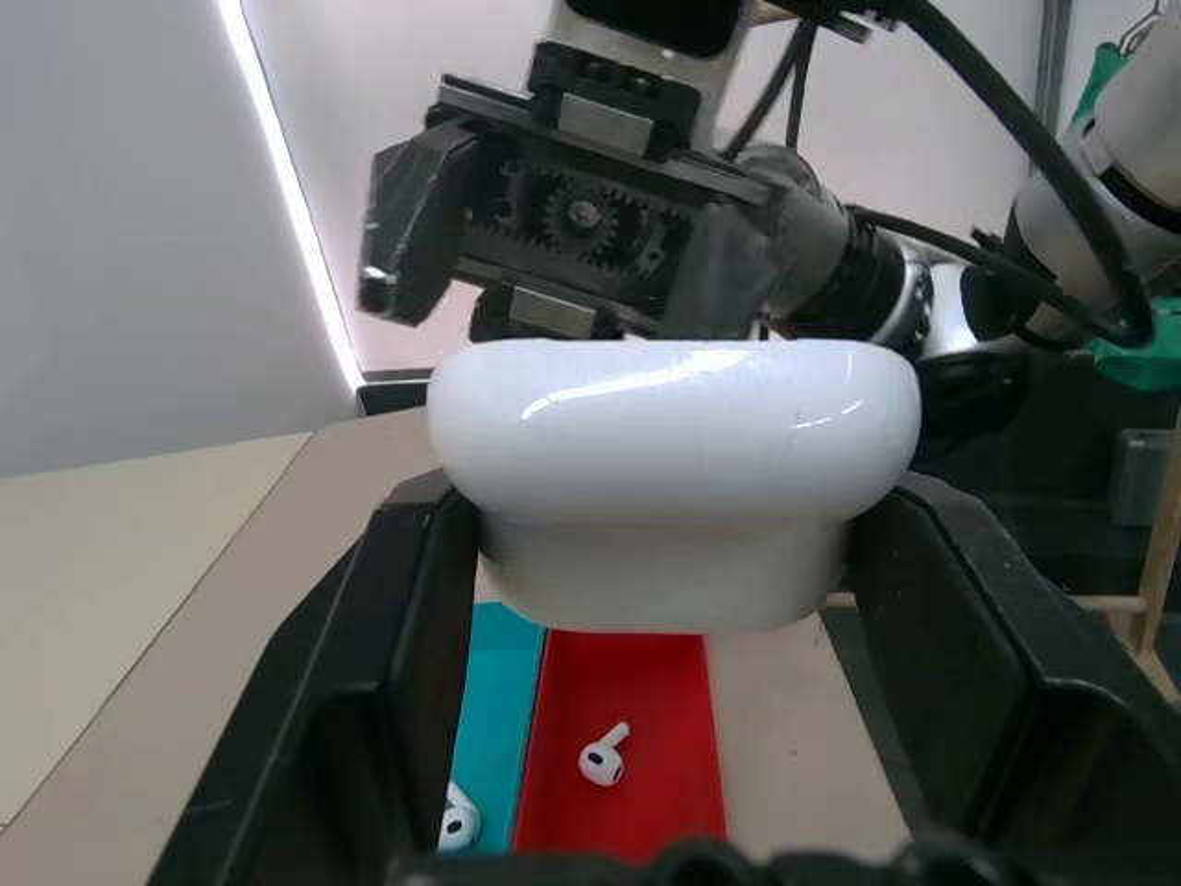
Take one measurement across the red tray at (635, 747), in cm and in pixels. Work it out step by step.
Real span ≈ 7.5 cm
Endpoints: (530, 744), (714, 750)
Apparent span = √((714 - 530)² + (750 - 744)²) = 184 px
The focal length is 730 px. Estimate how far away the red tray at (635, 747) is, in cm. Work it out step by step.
Depth = focal length · real span / apparent span = 730 · 7.5 / 184 = 29.8 cm
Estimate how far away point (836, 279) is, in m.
0.283
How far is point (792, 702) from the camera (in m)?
0.314
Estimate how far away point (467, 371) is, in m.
0.077
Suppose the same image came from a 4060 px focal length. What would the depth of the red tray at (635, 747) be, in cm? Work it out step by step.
Depth = focal length · real span / apparent span = 4060 · 7.5 / 184 = 165.5 cm
